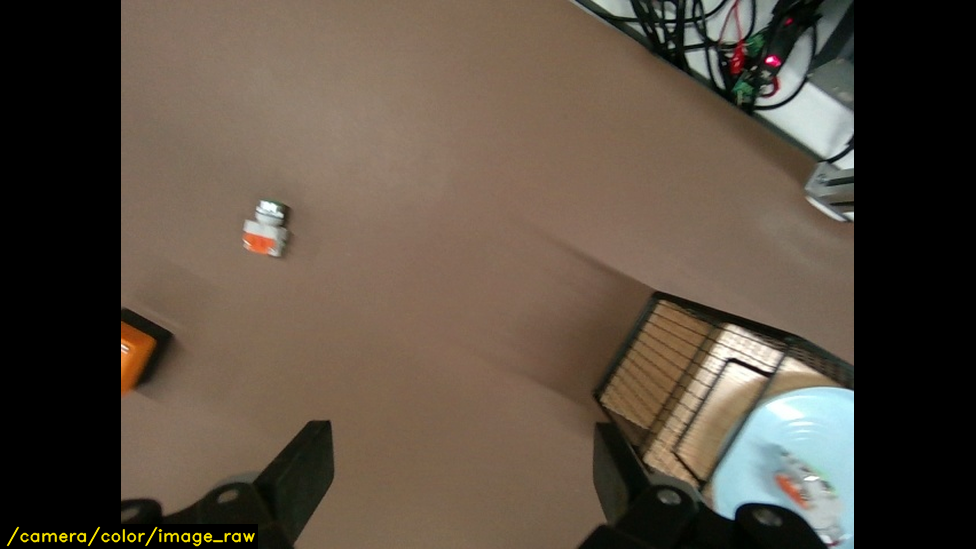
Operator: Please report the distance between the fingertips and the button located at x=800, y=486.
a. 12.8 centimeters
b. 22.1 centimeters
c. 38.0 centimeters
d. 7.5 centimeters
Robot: c. 38.0 centimeters
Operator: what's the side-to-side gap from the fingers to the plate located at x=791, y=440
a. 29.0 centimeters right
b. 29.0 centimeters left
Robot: a. 29.0 centimeters right
